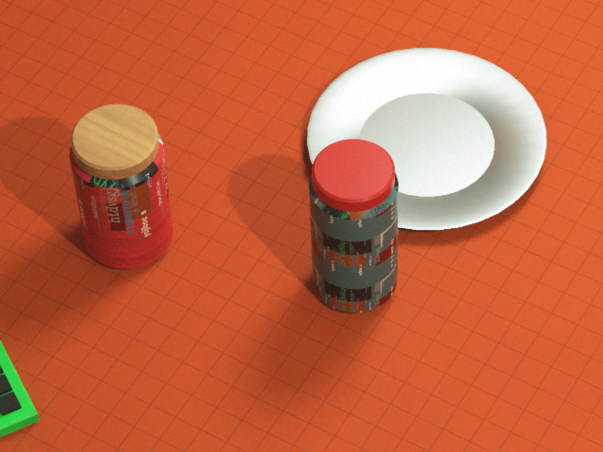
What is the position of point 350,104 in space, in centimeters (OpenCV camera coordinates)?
(4.3, -10.7, 187.8)

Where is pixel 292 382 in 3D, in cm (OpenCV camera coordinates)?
(-0.7, 12.5, 171.2)

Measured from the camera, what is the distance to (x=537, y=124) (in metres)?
1.853

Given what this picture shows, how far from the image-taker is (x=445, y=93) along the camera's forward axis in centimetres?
189.0

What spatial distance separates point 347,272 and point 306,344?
2.91 inches

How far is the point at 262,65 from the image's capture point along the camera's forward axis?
192.3 centimetres

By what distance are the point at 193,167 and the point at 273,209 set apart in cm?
8.5

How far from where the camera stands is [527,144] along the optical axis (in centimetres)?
184.2

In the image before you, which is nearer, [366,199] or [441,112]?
[366,199]

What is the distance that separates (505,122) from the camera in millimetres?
1862

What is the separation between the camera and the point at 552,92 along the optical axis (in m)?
1.894

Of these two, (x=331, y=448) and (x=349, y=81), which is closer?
(x=331, y=448)

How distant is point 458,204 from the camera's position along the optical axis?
1.805 m

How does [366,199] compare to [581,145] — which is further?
[581,145]

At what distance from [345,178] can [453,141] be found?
0.232 metres

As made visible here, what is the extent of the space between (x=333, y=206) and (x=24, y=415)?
29.4 cm

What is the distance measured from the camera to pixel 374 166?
1656 mm
